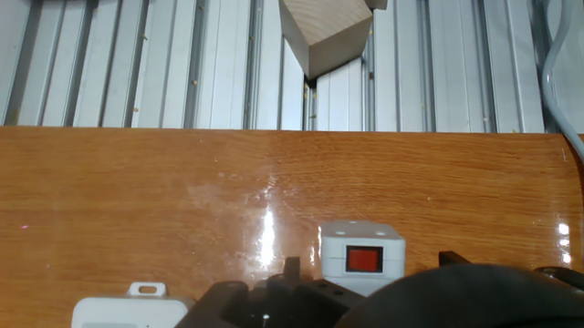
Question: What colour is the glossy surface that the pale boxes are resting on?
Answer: Orange-brown

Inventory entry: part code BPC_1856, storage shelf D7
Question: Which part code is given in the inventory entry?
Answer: BPC_1856

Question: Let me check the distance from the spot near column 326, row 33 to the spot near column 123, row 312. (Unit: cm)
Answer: 21.7 centimeters

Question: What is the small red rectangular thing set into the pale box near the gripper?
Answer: A rocker switch

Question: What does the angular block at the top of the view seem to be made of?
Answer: It seems to be made of wood, as grain lines show on its surface.

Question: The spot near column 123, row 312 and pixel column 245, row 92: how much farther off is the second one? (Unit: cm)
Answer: 7.5 centimeters

